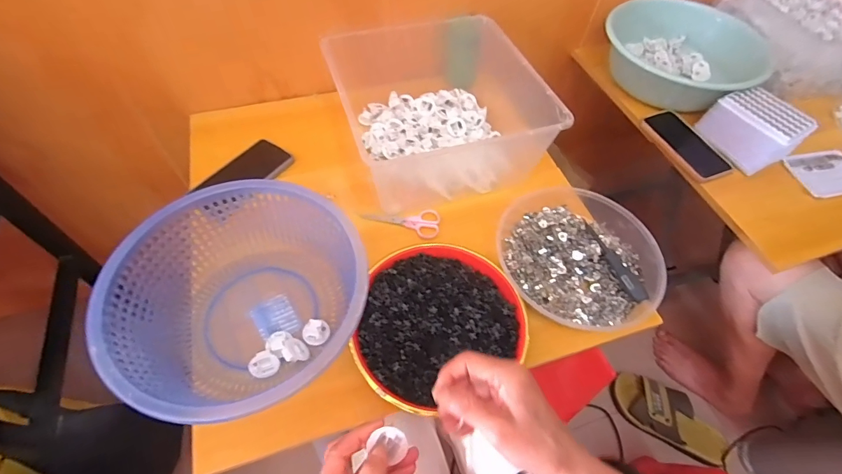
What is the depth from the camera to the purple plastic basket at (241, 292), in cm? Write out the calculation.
Edge pixels: (89, 297), (366, 297)
Actual size across the line of sight: about 33.1 cm
Size in pixels = 366 - 89 = 277 px
Focal length: about 400 px
Depth = focal length * actual size / size in pixels = 400 * 33.1 / 277 = 47.8 cm
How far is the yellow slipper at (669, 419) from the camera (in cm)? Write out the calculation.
Edge pixels: (610, 383), (727, 448)
Actual size across the line of sight: about 30.8 cm
Size in pixels = sqrt((727 - 610)^2 + (448 - 383)^2) = 134 px
Depth = focal length * actual size / size in pixels = 400 * 30.8 / 134 = 91.9 cm
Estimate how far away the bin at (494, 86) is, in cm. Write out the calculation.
Edge pixels: (359, 154), (548, 84)
Actual size across the line of sight: about 33.3 cm
Size in pixels = sqrt((548 - 359)^2 + (154 - 84)^2) = 202 px
Depth = focal length * actual size / size in pixels = 400 * 33.3 / 202 = 65.9 cm
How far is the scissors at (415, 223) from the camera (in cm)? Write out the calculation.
Edge pixels: (361, 217), (437, 212)
Actual size across the line of sight: about 11.7 cm
Size in pixels = sqrt((437 - 361)^2 + (217 - 212)^2) = 76 px
Depth = focal length * actual size / size in pixels = 400 * 11.7 / 76 = 61.6 cm
